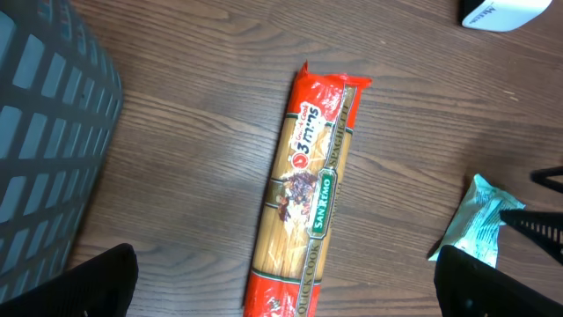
Depth reading at the spot at x=194, y=183 in metres? Number only.
Answer:
0.332
So how far away from us is the spot at x=528, y=47 in this picture in metres? Number only.
Answer:
0.416
Please tell me whether the spot at x=350, y=54 or the spot at x=62, y=164 is farther from the camera.
Answer:
spot at x=350, y=54
depth of the spot at x=156, y=121
(in metres) Number only.
Answer:
0.324
How far from the camera would you say the spot at x=525, y=230 is in metres? Number only.
Answer:
0.316
